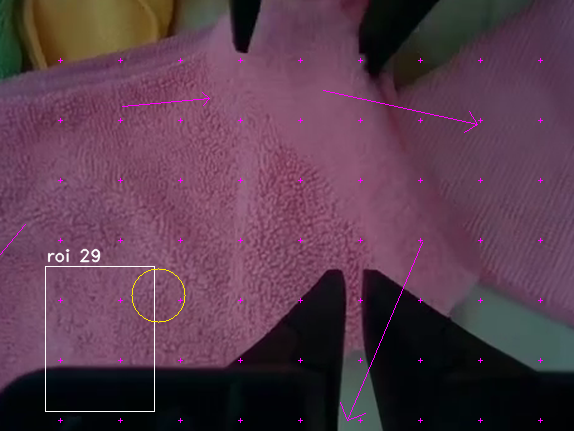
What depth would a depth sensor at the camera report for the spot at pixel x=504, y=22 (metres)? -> 0.158 m
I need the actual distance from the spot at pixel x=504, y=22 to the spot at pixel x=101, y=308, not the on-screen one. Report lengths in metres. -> 0.196 m
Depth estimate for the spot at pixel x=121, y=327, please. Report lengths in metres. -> 0.158 m
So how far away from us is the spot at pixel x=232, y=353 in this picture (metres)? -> 0.146 m
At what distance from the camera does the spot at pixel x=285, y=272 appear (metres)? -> 0.143 m
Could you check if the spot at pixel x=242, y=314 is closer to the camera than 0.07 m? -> nope
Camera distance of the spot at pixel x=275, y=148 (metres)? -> 0.149 m
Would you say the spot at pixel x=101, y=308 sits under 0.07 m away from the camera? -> nope
